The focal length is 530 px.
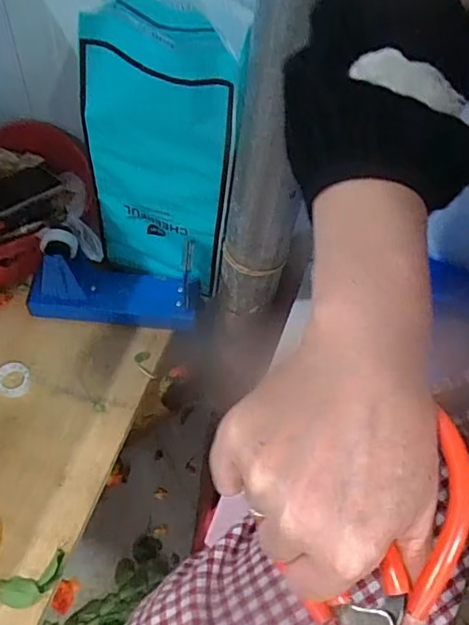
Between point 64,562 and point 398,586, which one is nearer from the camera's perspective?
point 398,586

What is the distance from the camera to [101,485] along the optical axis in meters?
0.563

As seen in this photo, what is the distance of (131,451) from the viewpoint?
890 millimetres

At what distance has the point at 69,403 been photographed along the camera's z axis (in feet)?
1.972

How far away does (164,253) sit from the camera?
25.65 inches

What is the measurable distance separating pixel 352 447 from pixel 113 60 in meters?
0.388

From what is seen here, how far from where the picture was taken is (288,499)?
7.48 inches

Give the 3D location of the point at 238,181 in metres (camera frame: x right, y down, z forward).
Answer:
(0.004, -0.127, 0.515)

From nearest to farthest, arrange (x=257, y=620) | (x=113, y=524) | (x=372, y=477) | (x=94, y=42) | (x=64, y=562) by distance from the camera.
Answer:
(x=372, y=477)
(x=257, y=620)
(x=94, y=42)
(x=64, y=562)
(x=113, y=524)

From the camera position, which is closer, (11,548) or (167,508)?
(11,548)

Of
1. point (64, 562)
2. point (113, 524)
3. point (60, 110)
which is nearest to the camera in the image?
point (64, 562)

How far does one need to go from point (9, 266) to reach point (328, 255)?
1.583ft

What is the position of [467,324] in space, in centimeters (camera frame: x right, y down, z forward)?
(27.5, 1.4, 62.5)

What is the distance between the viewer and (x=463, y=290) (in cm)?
61.8

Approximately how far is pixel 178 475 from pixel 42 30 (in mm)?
667

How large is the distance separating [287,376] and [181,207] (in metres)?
0.386

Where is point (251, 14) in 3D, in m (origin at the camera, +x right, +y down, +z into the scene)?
(0.014, -0.251, 0.451)

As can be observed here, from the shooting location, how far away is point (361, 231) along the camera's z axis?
23.2 cm

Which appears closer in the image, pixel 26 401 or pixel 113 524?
pixel 26 401

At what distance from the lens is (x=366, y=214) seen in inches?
9.23

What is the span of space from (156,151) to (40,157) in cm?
23.1

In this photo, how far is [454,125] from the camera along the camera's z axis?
0.758ft

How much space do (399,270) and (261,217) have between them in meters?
0.315
